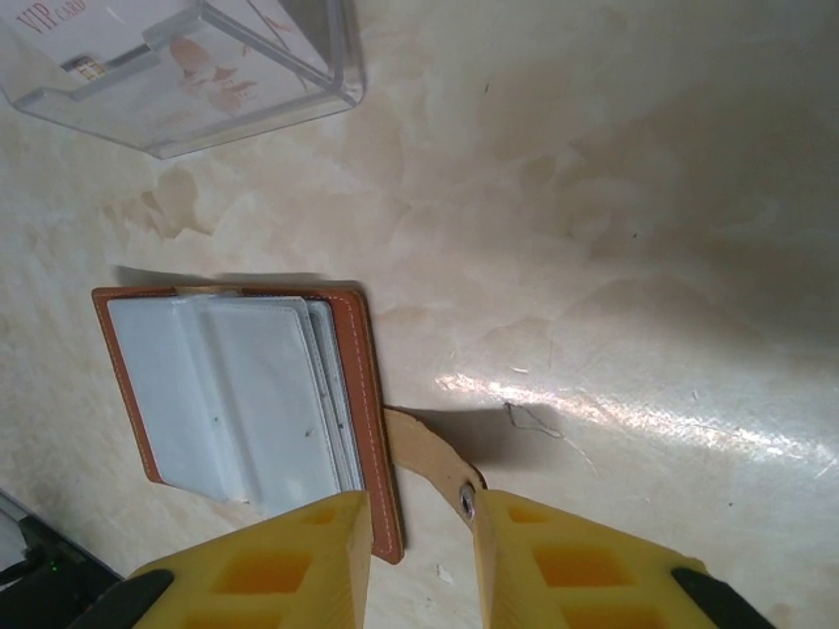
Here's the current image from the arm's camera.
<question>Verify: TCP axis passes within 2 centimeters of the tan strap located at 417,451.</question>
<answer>no</answer>
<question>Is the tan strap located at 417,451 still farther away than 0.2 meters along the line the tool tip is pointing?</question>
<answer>no</answer>
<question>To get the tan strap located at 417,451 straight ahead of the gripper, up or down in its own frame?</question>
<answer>down</answer>
